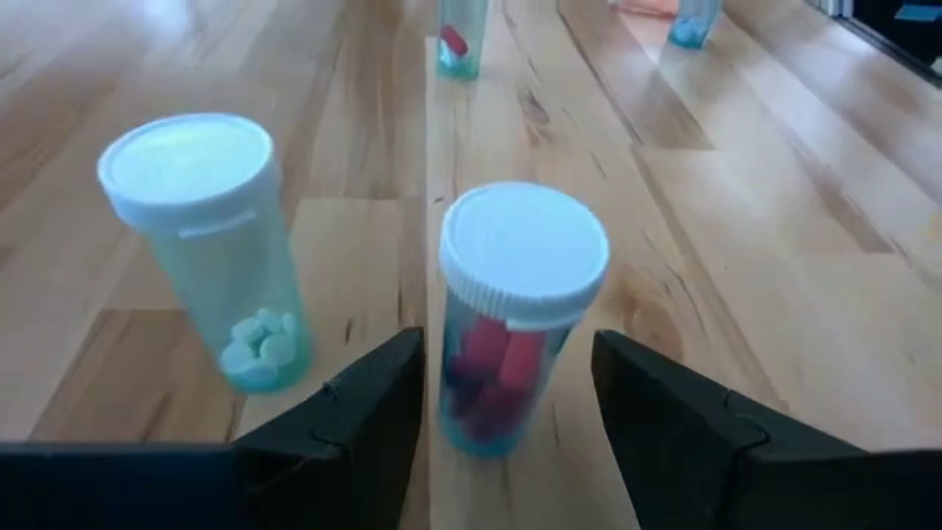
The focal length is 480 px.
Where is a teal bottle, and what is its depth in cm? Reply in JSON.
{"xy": [208, 243], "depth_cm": 7.7}
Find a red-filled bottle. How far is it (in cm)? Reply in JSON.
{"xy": [515, 315], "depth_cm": 6.9}
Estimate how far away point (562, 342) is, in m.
0.080
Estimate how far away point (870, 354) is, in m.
0.144
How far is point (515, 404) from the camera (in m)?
0.092
